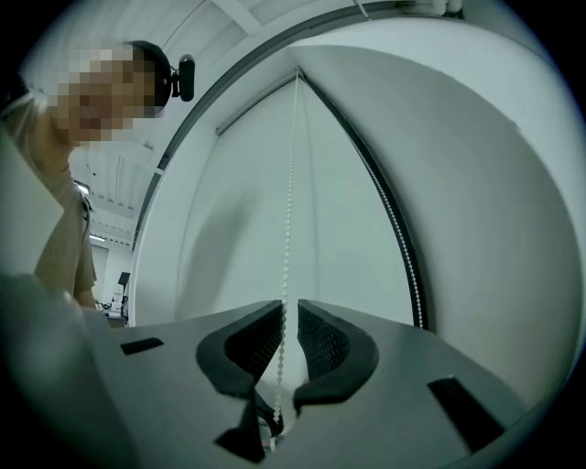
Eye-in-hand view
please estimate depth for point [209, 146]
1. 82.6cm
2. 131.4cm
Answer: 1. 82.6cm
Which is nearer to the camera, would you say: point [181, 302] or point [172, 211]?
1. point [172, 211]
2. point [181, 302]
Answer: 2. point [181, 302]
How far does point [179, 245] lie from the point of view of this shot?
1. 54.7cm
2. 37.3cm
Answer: 1. 54.7cm
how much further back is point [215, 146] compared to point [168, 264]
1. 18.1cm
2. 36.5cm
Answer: 2. 36.5cm
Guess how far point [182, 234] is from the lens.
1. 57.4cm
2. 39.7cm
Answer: 1. 57.4cm
